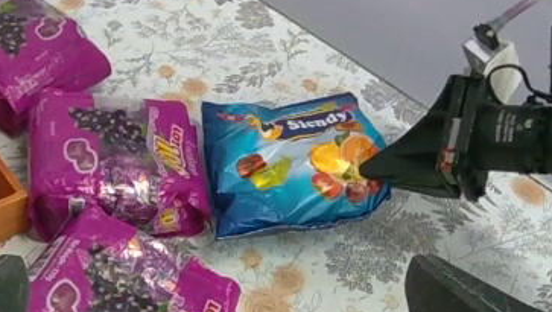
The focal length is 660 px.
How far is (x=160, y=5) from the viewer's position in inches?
33.06

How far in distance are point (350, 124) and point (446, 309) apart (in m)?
0.532

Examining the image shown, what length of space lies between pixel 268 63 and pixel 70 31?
0.818 ft

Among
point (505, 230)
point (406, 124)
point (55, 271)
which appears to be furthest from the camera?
point (406, 124)

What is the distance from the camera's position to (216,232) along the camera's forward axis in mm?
573

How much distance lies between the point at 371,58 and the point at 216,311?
20.46 inches

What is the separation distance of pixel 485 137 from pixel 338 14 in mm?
424

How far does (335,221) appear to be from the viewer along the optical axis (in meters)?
0.603

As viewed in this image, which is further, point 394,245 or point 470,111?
point 394,245

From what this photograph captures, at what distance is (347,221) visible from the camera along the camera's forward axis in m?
0.614

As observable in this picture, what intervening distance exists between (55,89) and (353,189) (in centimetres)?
28.9

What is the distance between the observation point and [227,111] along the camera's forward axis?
2.101 feet

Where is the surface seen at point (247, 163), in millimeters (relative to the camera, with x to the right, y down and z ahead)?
(-28, 7, 606)

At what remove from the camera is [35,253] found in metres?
0.546

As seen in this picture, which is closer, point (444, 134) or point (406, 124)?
point (444, 134)

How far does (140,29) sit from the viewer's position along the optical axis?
792mm

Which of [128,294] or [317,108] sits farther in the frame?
[317,108]

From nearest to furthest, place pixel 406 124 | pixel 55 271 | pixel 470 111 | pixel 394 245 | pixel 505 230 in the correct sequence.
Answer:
pixel 55 271 < pixel 470 111 < pixel 394 245 < pixel 505 230 < pixel 406 124

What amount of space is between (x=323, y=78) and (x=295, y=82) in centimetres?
4.0

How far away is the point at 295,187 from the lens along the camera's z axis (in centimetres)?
59.4

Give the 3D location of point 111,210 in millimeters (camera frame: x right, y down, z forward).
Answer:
(-137, 46, 534)

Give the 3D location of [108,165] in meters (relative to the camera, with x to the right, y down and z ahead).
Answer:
(-0.141, 0.008, 0.541)

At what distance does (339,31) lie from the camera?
93.4cm
